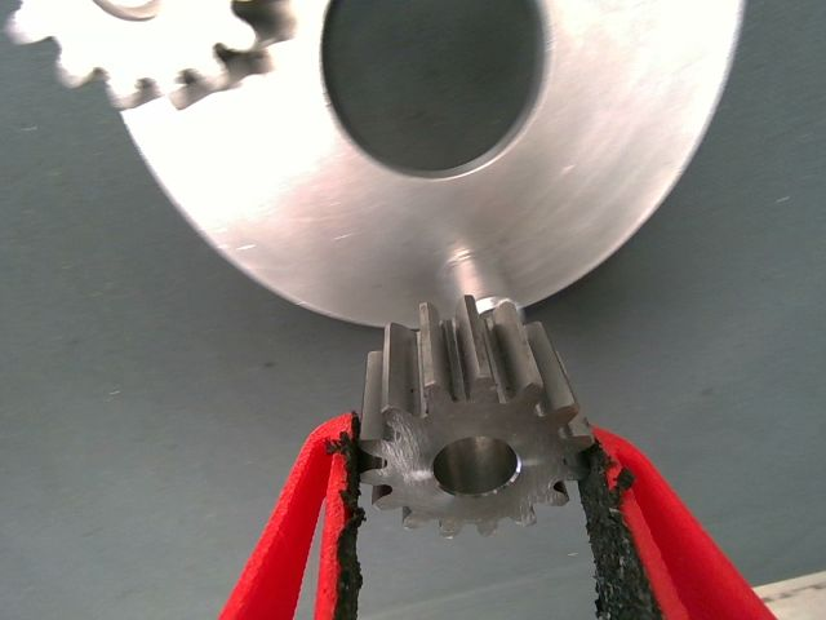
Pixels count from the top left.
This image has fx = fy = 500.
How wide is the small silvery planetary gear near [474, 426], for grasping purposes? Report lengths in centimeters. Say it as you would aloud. four centimetres
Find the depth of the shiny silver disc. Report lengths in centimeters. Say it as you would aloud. thirteen centimetres
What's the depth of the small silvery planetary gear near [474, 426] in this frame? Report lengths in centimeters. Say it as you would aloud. eight centimetres
